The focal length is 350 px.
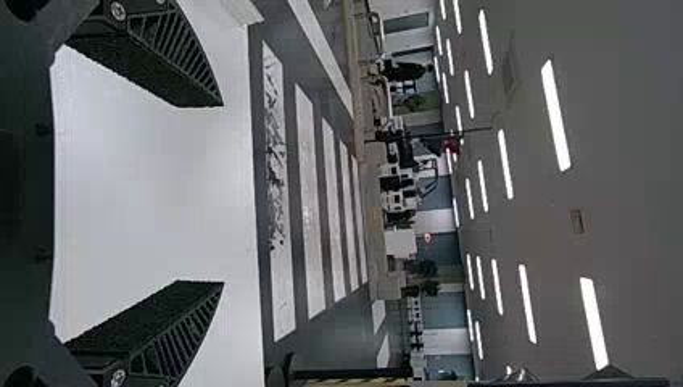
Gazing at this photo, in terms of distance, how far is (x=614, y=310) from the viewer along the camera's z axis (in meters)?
3.12

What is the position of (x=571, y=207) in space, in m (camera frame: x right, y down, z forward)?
(2.451, 0.166, 3.802)

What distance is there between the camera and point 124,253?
36.3cm

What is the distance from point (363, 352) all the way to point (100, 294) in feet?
18.02

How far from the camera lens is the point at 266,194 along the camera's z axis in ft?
8.23

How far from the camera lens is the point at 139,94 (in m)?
0.41

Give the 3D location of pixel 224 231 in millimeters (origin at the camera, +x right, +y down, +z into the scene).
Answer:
(-192, 62, 548)

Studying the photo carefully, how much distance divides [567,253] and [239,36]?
4467mm

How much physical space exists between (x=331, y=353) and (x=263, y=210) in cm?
201.1

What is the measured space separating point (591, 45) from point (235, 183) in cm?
366.6

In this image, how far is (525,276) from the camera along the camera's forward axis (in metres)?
5.77

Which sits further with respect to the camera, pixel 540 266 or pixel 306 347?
pixel 540 266

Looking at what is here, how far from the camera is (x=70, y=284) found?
0.30 meters

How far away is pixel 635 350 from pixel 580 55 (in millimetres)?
2643

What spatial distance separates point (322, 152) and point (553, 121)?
265.6 centimetres

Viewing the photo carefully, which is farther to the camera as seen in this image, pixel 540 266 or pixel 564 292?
pixel 540 266

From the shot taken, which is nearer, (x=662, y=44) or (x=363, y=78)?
(x=662, y=44)

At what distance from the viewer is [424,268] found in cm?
1388.0

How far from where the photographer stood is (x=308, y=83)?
155.41 inches

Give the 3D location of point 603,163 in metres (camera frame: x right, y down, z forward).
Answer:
(2.274, -0.252, 3.078)

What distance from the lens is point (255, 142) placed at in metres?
2.42

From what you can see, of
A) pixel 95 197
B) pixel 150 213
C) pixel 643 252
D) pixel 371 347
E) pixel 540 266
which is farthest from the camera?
pixel 371 347

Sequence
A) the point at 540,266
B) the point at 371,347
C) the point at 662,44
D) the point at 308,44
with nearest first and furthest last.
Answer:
the point at 662,44 → the point at 308,44 → the point at 540,266 → the point at 371,347
